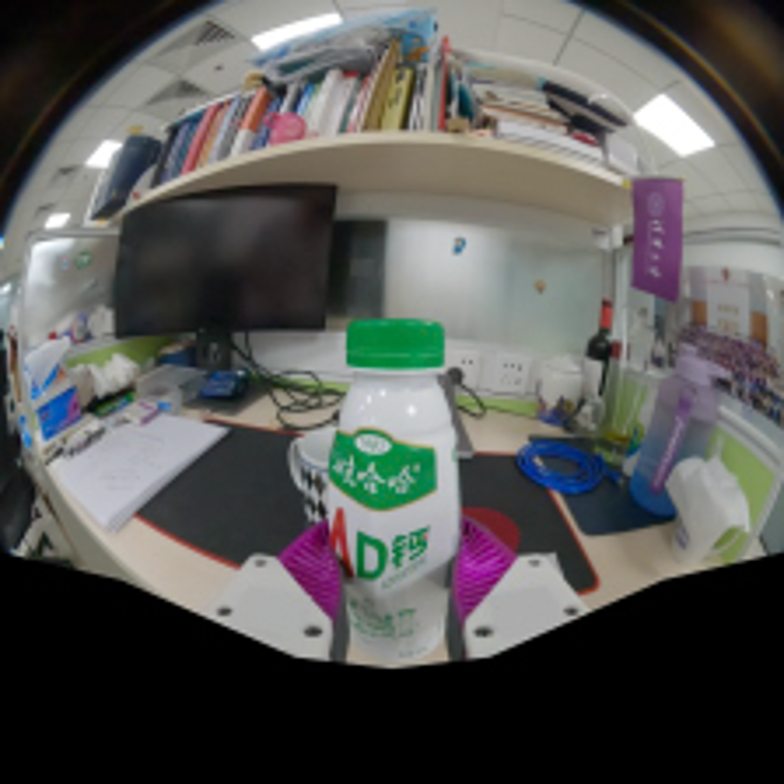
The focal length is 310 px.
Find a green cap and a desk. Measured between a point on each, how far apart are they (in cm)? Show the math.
Green cap: pixel (397, 344), depth ≈ 9.6 cm
Desk: pixel (211, 561), depth ≈ 21.4 cm
Difference in the image plane ≈ 24.6 cm
Depth difference = 21.4 − 9.6 = 11.8 cm
Straight-line distance = √(difference in the image plane² + depth difference²) = √(24.6² + 11.8²) = 27.3 cm
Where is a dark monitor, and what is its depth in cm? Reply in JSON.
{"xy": [229, 264], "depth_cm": 54.3}
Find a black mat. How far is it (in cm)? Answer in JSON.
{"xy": [239, 502], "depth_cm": 31.0}
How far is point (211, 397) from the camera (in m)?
0.594
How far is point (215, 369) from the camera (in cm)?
67.3
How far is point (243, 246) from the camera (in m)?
0.538
